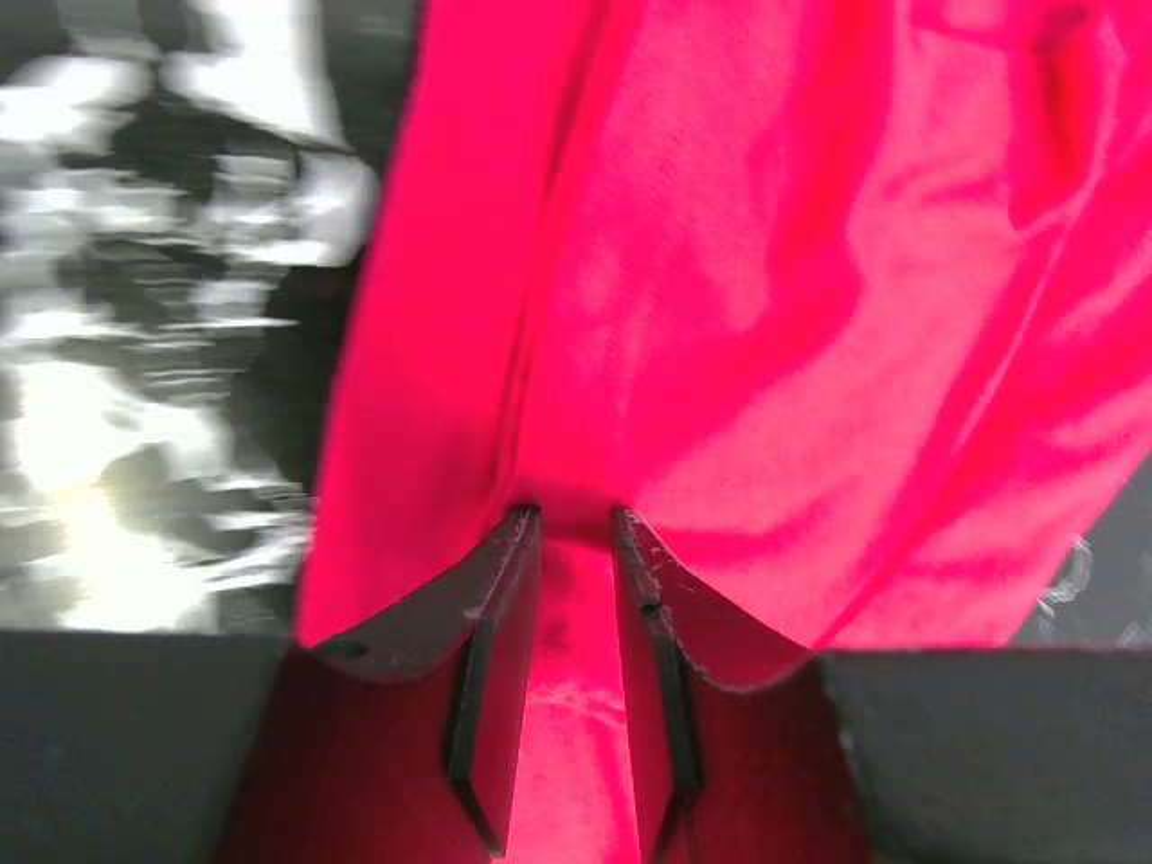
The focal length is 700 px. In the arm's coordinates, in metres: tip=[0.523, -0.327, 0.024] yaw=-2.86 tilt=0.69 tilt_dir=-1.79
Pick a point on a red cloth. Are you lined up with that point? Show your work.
Red cloth: at (778, 278)
Spot straight below the gripper: (569, 529)
Offset right in the image ≈ 0.042 m
Offset up in the image ≈ 0.052 m
Image right, in the arm's axes = (cos(yaw), sin(yaw)) = (cos(-2.86), sin(-2.86)) = (-0.961, -0.278)
Image up, in the arm's axes = (-sin(yaw), cos(yaw)) = (0.278, -0.961)
Move = offset right · image right + offset up · image up = 0.042 · (-0.961, -0.278) + 0.052 · (0.278, -0.961) = (-0.026, -0.062) m
Target = tip + move = (0.523, -0.327) + (-0.026, -0.062) = (0.497, -0.389) m
Distance to move = √((-0.026)² + (-0.062)²) = 0.067 m
Lined up (within 0.02 m)? 0.067 ≥ 0.02, so no
